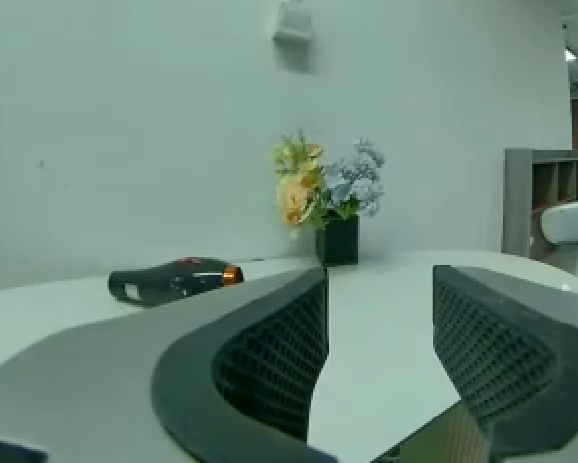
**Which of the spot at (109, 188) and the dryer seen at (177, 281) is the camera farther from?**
The spot at (109, 188).

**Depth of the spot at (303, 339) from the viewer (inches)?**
4 in.

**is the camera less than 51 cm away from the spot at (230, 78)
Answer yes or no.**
No.

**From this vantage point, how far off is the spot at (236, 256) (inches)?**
30 in.

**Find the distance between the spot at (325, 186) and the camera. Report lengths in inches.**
24 in.

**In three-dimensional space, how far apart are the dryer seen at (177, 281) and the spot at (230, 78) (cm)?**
45 cm.

